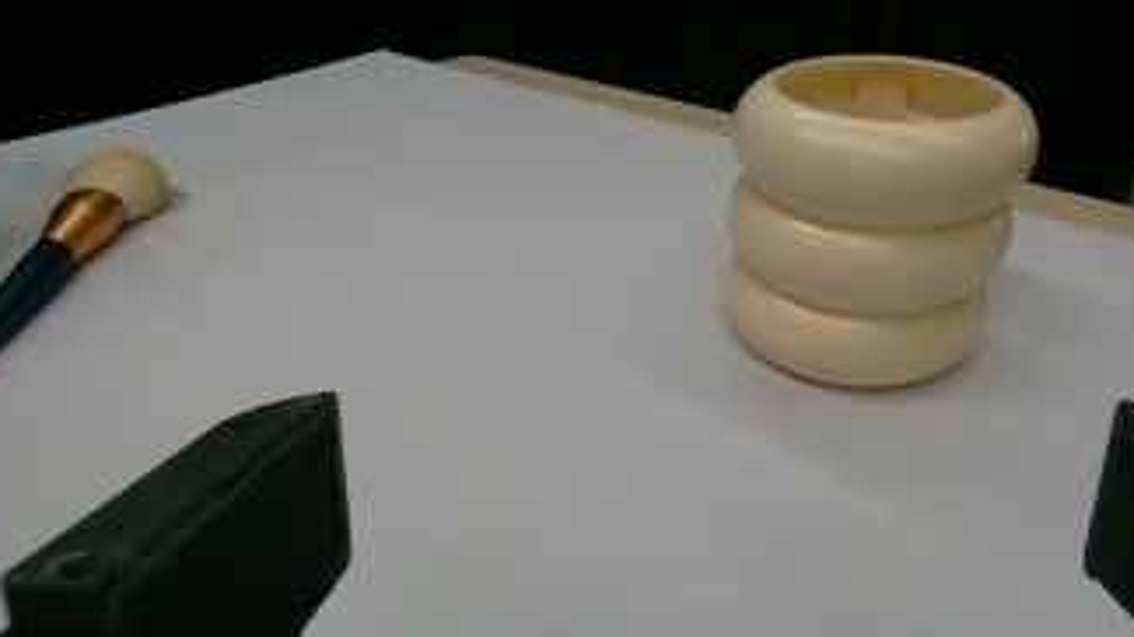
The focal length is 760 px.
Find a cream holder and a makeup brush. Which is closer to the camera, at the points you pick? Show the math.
Cream holder: pixel (883, 141), depth ≈ 23.2 cm
Makeup brush: pixel (117, 176), depth ≈ 39.8 cm
Depths: 23.2 < 39.8
Answer: cream holder
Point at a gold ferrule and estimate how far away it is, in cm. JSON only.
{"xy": [85, 218], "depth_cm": 37.6}
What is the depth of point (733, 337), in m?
0.312
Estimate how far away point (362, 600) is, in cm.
21.2
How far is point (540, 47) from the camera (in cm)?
148.5
